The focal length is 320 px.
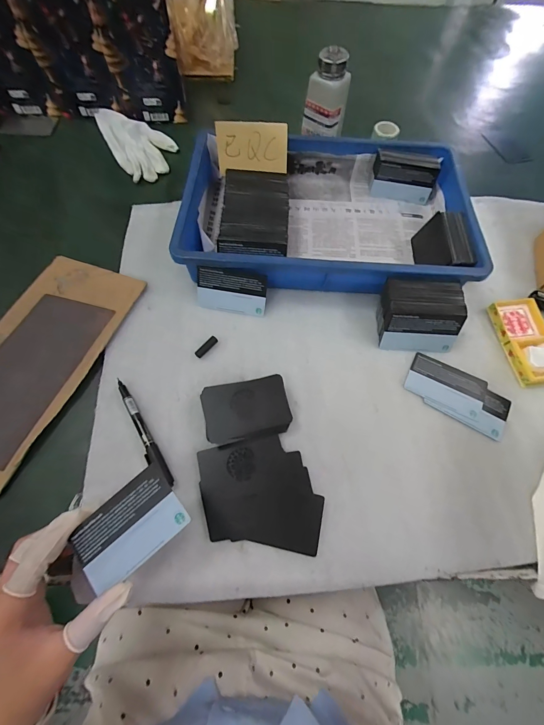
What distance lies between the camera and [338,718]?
1.004ft

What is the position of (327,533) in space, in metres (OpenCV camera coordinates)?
(0.052, 0.162, 0.302)

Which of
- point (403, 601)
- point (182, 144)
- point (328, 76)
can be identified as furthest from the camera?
point (403, 601)

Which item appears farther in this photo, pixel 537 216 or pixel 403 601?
pixel 403 601

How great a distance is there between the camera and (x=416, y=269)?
36.8cm

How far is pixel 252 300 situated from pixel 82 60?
18.52 inches

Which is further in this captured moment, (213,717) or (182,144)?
(182,144)

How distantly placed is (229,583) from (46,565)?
146 mm

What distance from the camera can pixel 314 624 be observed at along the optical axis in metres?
0.38

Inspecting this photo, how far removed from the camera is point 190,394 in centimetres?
35.5

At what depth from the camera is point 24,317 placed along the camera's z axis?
389 mm

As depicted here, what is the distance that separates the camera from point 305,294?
1.355 feet

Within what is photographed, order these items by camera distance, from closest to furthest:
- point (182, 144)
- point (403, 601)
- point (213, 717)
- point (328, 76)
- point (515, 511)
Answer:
point (213, 717) < point (515, 511) < point (328, 76) < point (182, 144) < point (403, 601)

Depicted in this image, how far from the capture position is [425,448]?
0.34 meters

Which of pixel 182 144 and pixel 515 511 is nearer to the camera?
pixel 515 511

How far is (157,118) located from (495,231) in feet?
1.89

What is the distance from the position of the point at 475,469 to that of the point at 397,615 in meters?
0.82

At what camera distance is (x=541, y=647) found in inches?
34.25

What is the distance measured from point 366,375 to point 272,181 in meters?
0.29

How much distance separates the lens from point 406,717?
2.627ft

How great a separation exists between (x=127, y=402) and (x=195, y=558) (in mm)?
167

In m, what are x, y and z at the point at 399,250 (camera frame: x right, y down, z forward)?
(0.178, -0.156, 0.443)

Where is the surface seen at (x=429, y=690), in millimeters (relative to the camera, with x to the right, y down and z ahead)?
(410, 856, 832)
